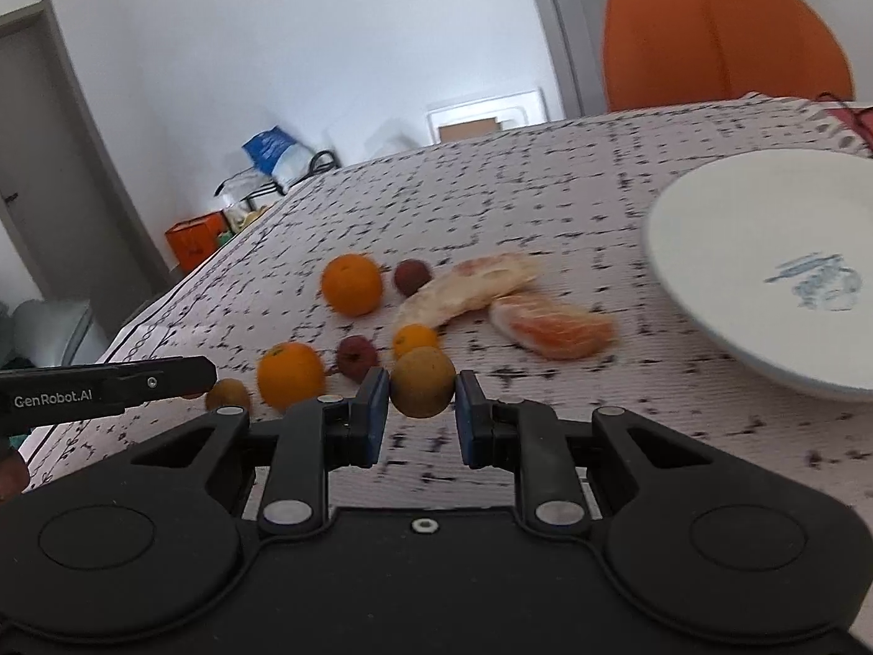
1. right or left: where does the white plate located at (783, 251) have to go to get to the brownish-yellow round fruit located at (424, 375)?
left
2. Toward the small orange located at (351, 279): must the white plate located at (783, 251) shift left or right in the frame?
left
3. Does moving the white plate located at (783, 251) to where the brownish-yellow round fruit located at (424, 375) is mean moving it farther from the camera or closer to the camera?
closer
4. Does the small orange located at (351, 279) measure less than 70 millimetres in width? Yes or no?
yes
